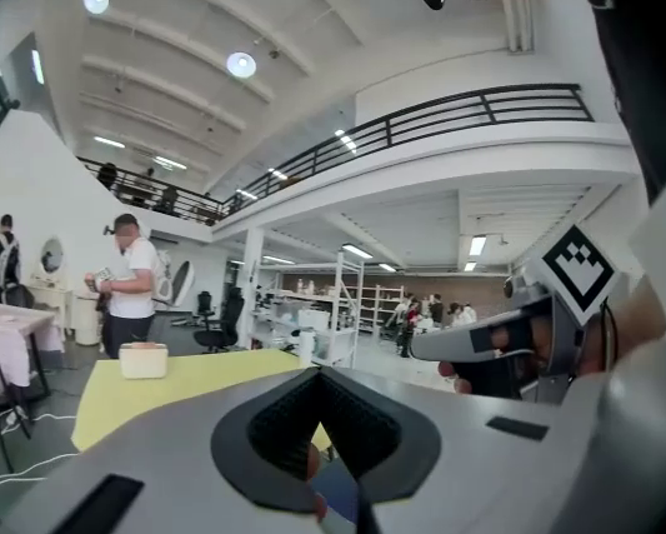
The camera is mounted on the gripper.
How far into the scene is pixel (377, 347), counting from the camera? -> About 5.40 m
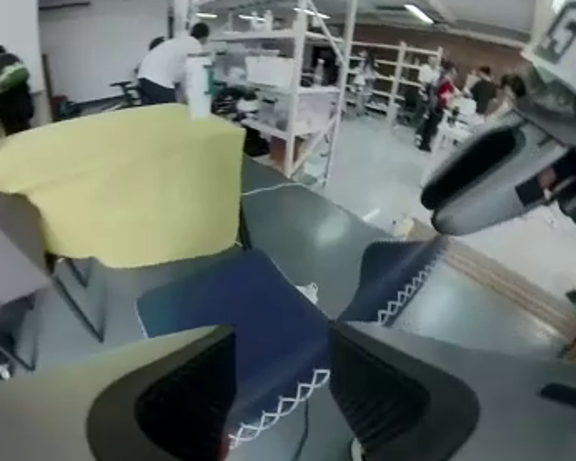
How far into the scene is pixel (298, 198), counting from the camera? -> About 1.86 m
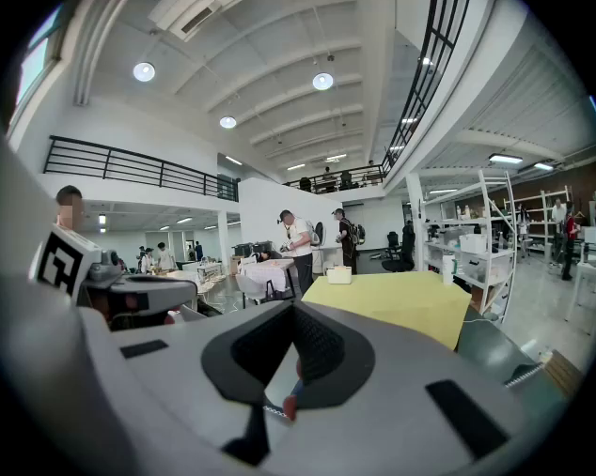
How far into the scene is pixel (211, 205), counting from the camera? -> About 4.19 m
